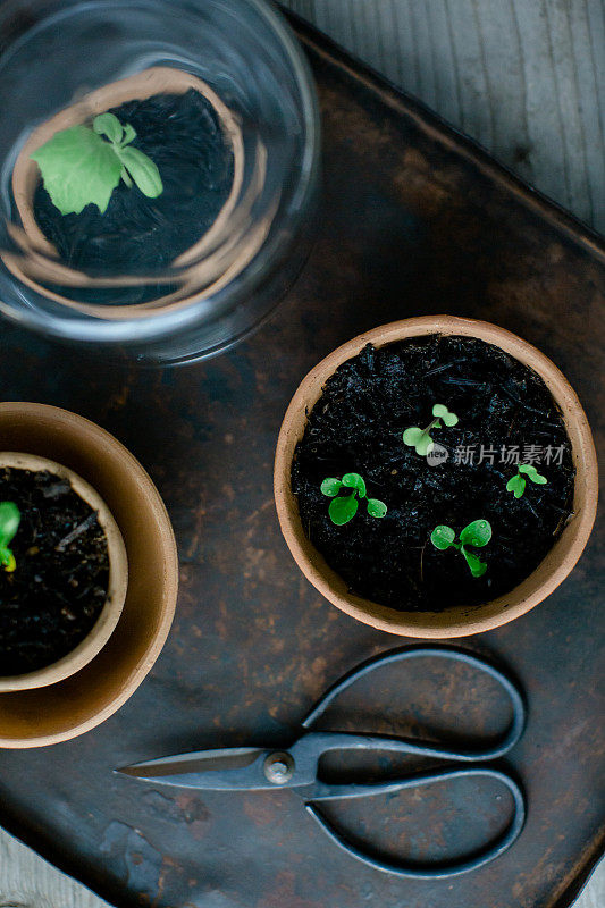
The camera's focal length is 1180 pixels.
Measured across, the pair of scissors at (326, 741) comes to 8.3 cm.
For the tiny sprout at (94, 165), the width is 4.3 cm.
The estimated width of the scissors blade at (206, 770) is 1.8 cm.
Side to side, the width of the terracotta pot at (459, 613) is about 13.1 cm.
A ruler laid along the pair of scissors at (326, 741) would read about 17.5 cm.
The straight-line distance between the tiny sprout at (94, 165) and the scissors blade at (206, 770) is 26.4 cm.
